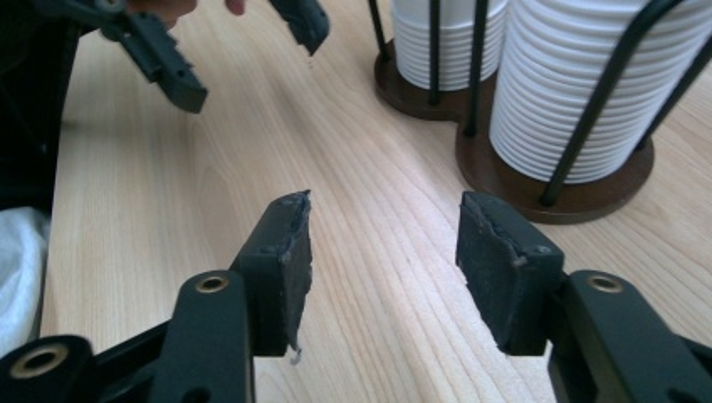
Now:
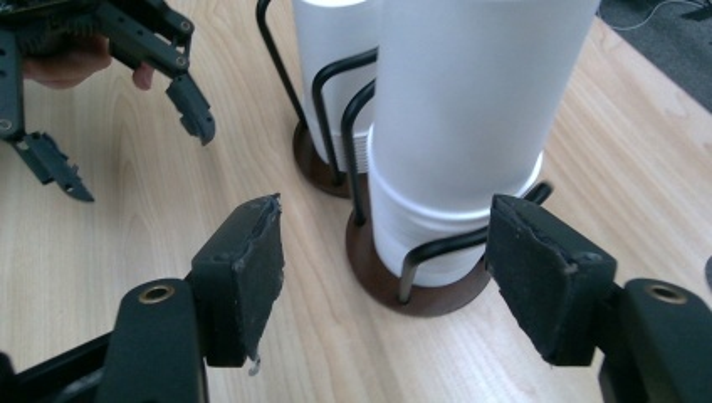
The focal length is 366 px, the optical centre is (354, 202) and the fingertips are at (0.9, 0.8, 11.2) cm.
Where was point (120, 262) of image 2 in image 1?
[196, 214]
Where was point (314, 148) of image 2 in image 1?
[400, 76]
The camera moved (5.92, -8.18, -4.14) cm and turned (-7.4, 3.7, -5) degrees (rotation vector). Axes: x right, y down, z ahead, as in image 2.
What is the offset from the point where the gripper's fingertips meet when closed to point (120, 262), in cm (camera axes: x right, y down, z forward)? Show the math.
Match in image 1: (196, 214)
Lens distortion: small
Corrected for the turn = (196, 214) rotated by (7.4, -3.7, 5) degrees = (168, 151)
Shift in y = 151 - 262 = -111 px
Pixels from centre = 151 - 202 = -51 px
Depth = (focal length * move down - pixels from centre * move ahead) / shift = (366 * (-8.18) - (-51) * (-4.14)) / (-111) = (-2993.88 - 211.14) / (-111) = -3205.02 / (-111) = 28.9 cm
Right of the camera ~ -18.7 cm
Down from the camera ~ 4.8 cm
Offset = (right, down, depth) - fingertips = (-18.7, 4.8, 28.9) - (0.9, 0.8, 11.2) = (-19.6, 4.0, 17.7) cm
Is that point where the fingertips would close? no
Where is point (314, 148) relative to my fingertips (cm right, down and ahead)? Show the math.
Match in image 1: (400, 76)
Lens distortion: small
Corrected for the turn = (400, 76) rotated by (7.4, -3.7, 5) degrees = (391, 25)
Shift in y = 25 - 148 = -123 px
Pixels from centre = 25 - 202 = -177 px
Depth = (focal length * move down - pixels from centre * move ahead) / shift = (366 * (-8.18) - (-177) * (-4.14)) / (-123) = (-2993.88 - 732.78) / (-123) = -3726.66 / (-123) = 30.3 cm
Right of the camera = (x - centre x) * depth / focal length = (314 - 354) * 30.3 / 366 = -3.3 cm
Down from the camera = (y - centre y) * depth / focal length = (148 - 202) * 30.3 / 366 = -4.5 cm
Offset = (right, down, depth) - fingertips = (-3.3, -4.5, 30.3) - (0.9, 0.8, 11.2) = (-4.2, -5.3, 19.1) cm
Is that point where the fingertips would close? no
